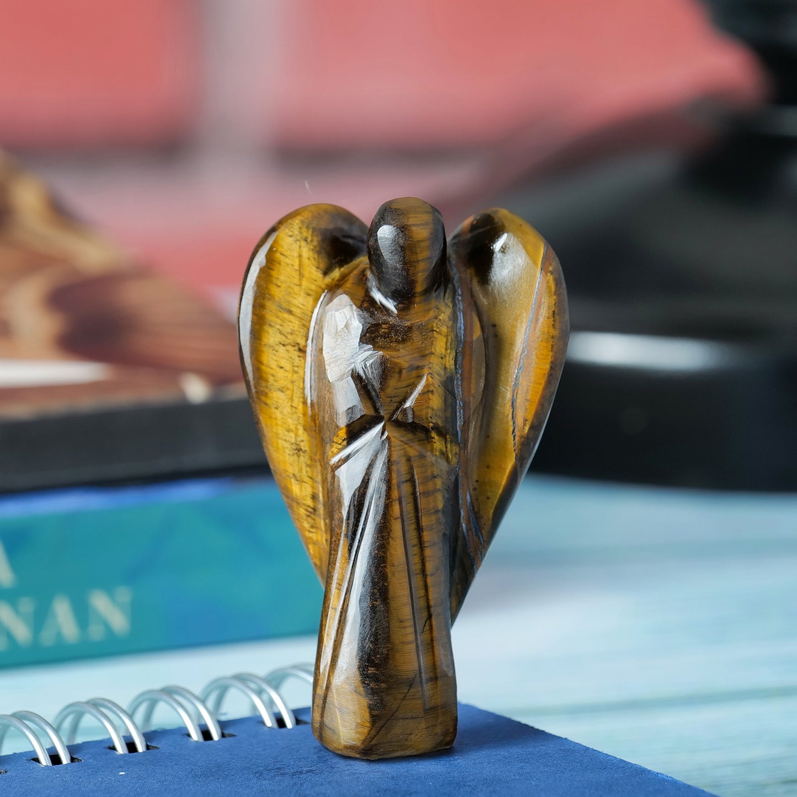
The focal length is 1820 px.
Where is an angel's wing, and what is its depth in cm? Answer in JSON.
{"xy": [509, 368], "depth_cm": 17.6}
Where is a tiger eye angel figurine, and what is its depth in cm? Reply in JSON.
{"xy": [399, 437], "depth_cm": 17.0}
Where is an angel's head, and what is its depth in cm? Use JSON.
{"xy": [406, 248], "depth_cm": 16.5}
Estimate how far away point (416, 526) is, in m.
0.17
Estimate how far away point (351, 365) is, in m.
0.17
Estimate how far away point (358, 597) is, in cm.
17.0
